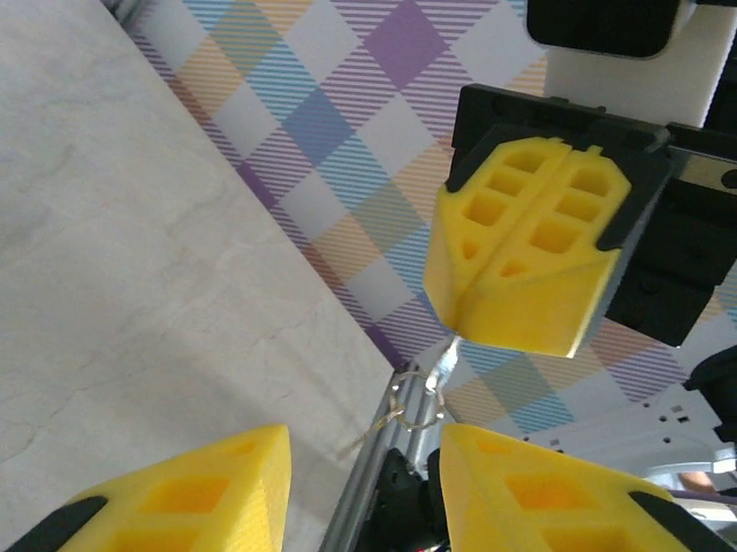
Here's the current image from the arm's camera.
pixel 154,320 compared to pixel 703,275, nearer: Pixel 703,275.
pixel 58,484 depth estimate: 29.0 cm.
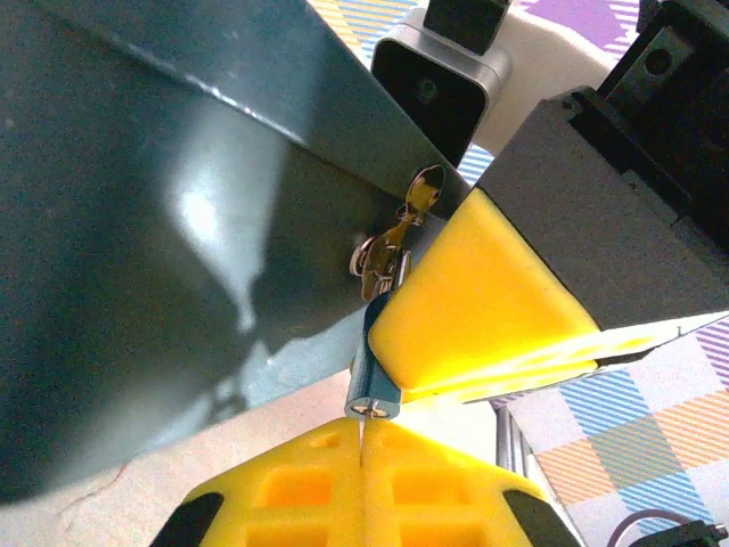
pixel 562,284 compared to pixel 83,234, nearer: Pixel 83,234.
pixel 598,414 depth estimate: 60.0 cm.
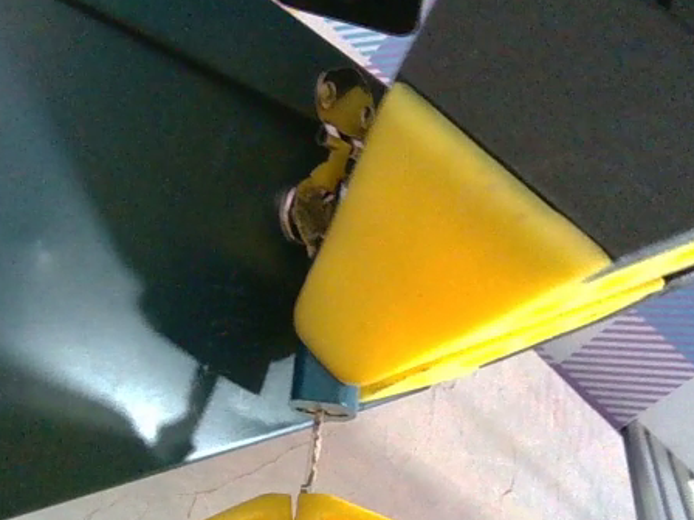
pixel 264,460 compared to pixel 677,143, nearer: Pixel 677,143.
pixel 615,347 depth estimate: 61.5 cm.
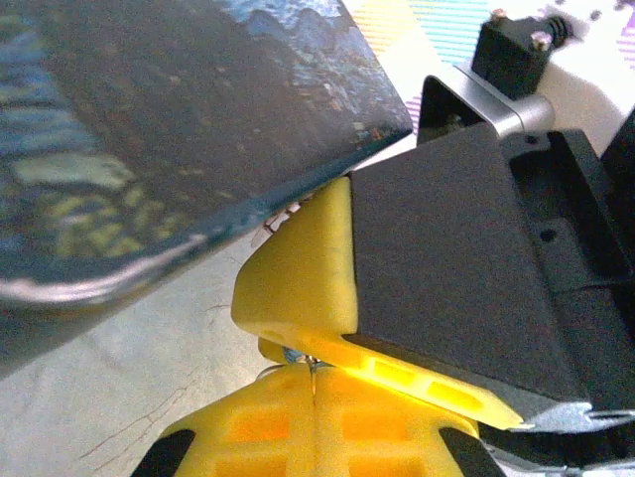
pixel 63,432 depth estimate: 8.5 cm.
